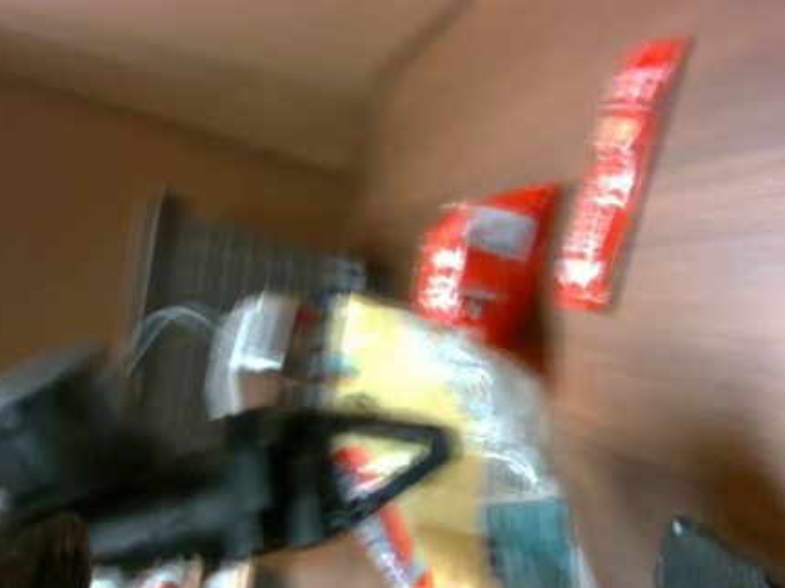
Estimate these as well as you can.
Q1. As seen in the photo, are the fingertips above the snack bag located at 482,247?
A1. no

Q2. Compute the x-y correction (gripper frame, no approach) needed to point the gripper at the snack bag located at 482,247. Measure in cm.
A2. 7.3 cm to the right; 5.0 cm down

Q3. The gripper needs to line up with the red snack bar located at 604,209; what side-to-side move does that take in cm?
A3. 13.3 cm to the right

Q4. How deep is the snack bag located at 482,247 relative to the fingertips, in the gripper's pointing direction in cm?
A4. roughly 32.5 cm

